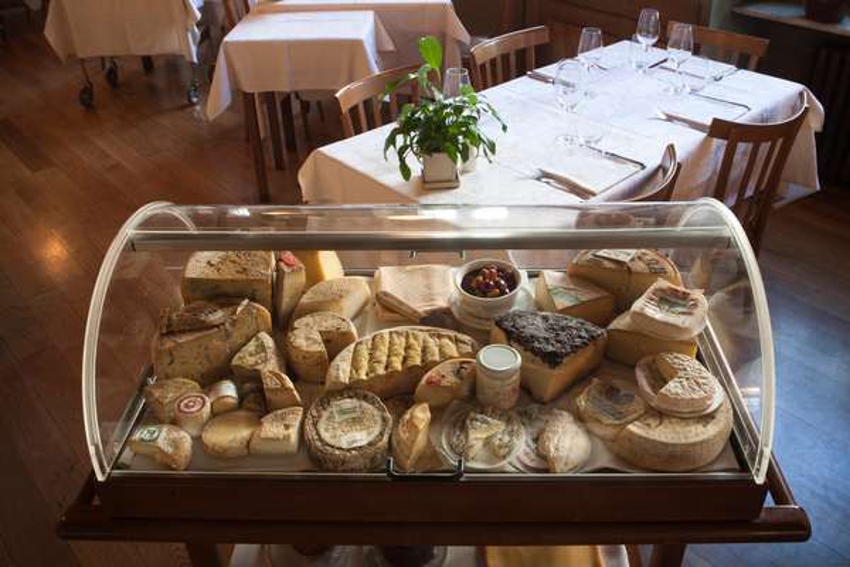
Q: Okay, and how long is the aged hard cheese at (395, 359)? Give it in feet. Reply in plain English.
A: It measures roughly 0.7 ft.
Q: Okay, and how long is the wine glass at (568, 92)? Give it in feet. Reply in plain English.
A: It measures roughly 0.6 ft.
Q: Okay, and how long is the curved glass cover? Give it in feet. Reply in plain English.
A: It measures roughly 3.1 ft.
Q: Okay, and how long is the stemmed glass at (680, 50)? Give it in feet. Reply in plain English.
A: It measures roughly 0.6 ft.
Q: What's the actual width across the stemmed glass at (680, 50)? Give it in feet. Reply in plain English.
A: Around 0.2 ft across.
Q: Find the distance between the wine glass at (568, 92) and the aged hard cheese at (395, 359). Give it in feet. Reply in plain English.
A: Around 3.8 ft.
